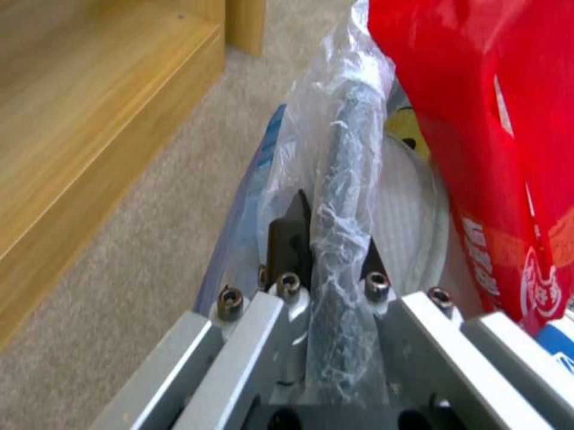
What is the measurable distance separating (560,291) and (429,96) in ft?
0.310

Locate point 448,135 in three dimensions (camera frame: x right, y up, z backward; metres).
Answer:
(0.065, 0.024, -0.116)

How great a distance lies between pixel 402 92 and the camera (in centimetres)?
11.8

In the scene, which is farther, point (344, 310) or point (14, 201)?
point (14, 201)

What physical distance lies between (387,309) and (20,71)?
57.8 cm

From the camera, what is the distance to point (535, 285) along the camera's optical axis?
5.21 inches

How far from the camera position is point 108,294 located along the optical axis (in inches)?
16.29

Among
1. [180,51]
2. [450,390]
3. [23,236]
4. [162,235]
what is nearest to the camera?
[450,390]

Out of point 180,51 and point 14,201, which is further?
point 180,51

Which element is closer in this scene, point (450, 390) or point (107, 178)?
point (450, 390)

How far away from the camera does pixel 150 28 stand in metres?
0.556

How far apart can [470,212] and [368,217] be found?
0.212 feet

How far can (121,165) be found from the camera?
452 millimetres

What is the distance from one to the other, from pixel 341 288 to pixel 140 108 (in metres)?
0.462

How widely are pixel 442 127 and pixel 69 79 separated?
53.5cm

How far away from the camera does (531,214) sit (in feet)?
0.395

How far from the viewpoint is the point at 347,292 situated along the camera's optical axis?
3.50 inches

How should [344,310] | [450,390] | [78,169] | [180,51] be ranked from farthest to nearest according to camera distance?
[180,51] > [78,169] > [344,310] > [450,390]

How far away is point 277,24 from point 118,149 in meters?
0.546

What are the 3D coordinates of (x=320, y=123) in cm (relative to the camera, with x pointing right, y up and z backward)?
(1.3, 2.7, -11.2)

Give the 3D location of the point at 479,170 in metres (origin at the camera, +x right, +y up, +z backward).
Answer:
(0.077, 0.014, -0.116)

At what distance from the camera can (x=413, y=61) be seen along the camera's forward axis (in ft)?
0.352

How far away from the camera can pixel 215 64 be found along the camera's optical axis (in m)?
0.630
